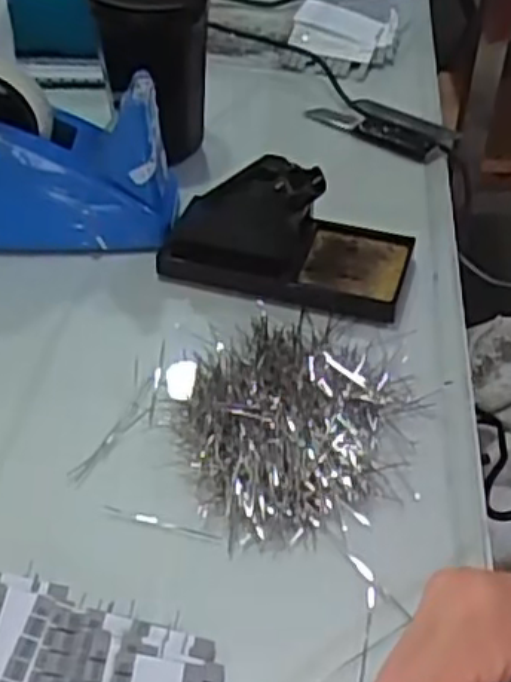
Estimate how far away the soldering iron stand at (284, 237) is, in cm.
58.2
